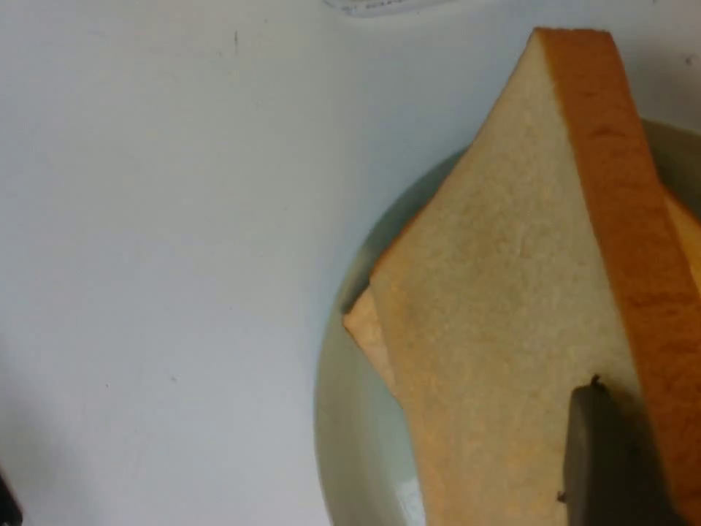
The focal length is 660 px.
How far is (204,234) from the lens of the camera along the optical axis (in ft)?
1.136

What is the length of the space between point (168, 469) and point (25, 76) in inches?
12.69

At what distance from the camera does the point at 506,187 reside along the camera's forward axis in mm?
142

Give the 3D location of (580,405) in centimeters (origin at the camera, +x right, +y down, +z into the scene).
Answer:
(3.5, 2.2, 9.9)

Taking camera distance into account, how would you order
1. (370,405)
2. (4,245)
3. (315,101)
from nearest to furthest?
(370,405), (315,101), (4,245)

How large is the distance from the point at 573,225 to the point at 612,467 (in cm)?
4.5

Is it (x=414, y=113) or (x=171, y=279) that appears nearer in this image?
(x=414, y=113)

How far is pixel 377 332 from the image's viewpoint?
0.820 ft

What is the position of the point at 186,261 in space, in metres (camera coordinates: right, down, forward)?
(-0.085, 0.000, 0.353)

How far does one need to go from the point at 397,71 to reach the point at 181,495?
22.4 centimetres

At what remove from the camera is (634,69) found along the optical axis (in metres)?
0.215

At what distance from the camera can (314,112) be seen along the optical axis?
0.308 m

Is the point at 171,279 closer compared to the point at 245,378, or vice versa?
the point at 245,378

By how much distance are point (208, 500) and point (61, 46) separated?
13.02 inches

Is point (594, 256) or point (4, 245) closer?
point (594, 256)

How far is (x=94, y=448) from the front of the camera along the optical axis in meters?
0.382

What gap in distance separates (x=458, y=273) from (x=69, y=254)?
0.327m

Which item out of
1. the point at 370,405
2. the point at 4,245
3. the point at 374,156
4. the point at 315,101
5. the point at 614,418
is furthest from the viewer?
the point at 4,245

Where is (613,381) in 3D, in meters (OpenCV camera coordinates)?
(0.042, 0.019, 0.103)

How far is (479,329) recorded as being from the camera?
0.158 m

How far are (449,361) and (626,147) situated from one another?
0.084m

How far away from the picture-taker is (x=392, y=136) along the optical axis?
0.277 meters

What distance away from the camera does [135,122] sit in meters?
0.402
